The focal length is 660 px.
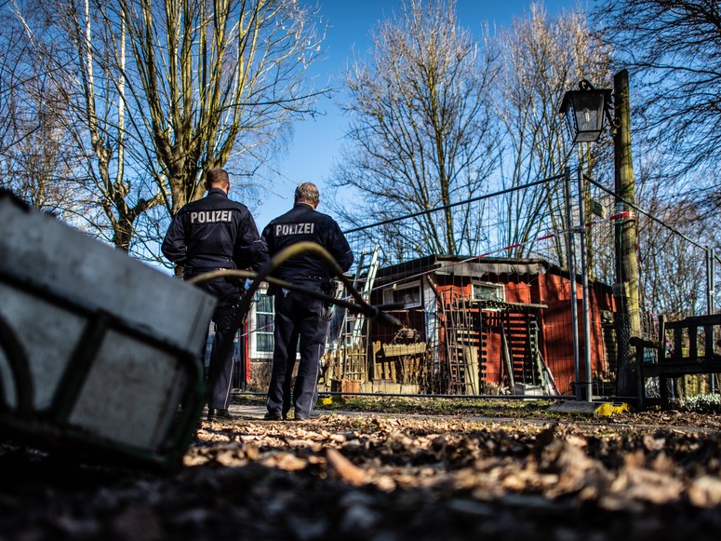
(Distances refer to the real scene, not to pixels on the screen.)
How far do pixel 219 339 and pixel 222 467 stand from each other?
123 inches

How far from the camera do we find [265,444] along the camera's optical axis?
396cm

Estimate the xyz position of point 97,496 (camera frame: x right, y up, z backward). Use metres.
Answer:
(-0.81, -0.69, -1.99)

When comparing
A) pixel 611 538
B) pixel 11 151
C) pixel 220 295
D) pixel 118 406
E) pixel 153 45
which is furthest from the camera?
pixel 153 45

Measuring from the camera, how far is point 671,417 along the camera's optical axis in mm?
6696

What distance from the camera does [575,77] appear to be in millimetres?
25514

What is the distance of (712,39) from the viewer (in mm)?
10751

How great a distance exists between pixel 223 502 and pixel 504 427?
3716mm

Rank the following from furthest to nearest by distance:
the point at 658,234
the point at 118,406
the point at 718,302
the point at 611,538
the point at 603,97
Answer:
the point at 718,302
the point at 658,234
the point at 603,97
the point at 118,406
the point at 611,538

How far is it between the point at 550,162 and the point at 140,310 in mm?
25726

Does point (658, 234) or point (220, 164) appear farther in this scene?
point (658, 234)

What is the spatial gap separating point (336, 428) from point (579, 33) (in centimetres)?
2414

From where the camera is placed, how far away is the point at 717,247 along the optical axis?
81.0 ft

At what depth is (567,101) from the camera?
373 inches

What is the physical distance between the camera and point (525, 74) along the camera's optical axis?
26.4 meters

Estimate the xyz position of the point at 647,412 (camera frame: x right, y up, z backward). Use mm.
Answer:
(3282, -1621, -7623)

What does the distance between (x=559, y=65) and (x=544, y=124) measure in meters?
2.27

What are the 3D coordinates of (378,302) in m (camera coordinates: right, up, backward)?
(0.39, -0.70, -14.55)

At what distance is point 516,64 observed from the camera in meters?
26.5

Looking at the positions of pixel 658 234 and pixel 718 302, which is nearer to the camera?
pixel 658 234

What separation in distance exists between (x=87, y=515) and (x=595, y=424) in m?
5.10

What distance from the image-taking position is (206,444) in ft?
12.7

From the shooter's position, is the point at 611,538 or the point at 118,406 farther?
the point at 118,406
